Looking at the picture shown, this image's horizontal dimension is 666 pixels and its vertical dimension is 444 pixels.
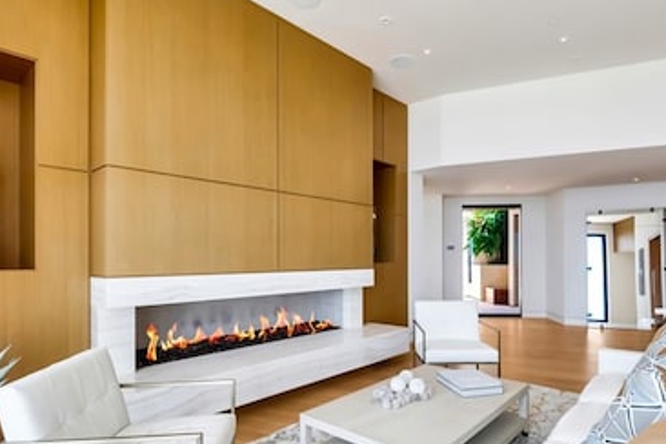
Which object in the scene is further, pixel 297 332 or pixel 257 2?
pixel 297 332

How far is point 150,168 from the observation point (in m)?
3.31

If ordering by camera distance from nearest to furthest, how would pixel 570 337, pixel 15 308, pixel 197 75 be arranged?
pixel 15 308
pixel 197 75
pixel 570 337

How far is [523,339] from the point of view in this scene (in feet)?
21.2

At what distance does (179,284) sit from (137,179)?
82 cm

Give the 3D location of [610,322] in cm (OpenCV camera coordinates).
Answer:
(523, 192, 784)

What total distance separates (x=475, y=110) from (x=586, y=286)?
4163 millimetres

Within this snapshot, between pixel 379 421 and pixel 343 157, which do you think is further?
pixel 343 157

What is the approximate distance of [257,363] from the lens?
140 inches

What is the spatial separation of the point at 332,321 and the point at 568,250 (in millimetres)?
5119

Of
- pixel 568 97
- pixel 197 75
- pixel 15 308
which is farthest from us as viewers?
pixel 568 97

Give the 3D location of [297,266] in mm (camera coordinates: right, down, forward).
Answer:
(-331, 464, 4381)

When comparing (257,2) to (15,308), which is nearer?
(15,308)

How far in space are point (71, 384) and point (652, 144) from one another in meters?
5.87

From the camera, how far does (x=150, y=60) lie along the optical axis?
3.39 meters

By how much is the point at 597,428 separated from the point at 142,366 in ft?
10.5

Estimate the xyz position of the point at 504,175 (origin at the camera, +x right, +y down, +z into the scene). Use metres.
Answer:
(2.69, -0.69, 6.76)

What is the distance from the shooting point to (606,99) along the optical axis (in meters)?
5.15

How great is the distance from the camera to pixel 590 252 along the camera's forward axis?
842 cm

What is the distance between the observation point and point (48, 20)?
3199 millimetres

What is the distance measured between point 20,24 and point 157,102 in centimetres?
88

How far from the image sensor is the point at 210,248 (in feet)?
11.9

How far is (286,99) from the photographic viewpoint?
14.4 feet
